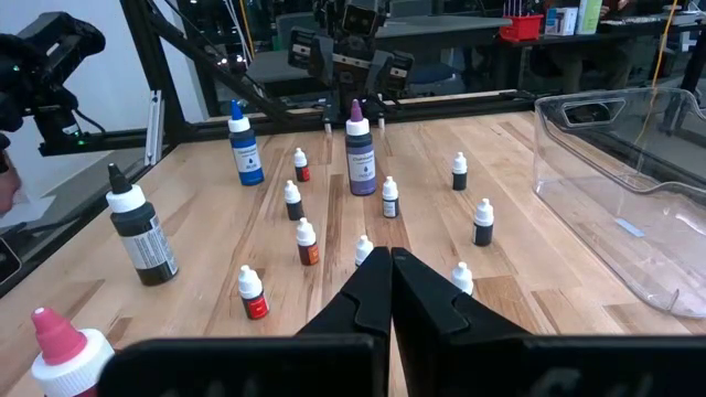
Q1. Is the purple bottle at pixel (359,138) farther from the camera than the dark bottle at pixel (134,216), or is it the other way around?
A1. the purple bottle

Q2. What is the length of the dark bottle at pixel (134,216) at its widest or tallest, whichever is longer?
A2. 4.6 inches

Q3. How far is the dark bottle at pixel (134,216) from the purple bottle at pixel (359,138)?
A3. 9.8 inches

